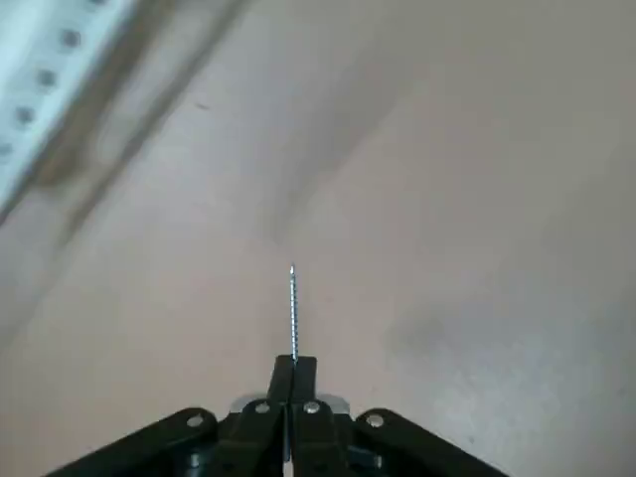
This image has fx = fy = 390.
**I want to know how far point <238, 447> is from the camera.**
around 8.3 cm

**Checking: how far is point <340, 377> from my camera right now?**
around 23.5 cm

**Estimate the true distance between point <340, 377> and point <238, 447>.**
around 15.9 cm

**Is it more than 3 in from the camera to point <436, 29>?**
yes

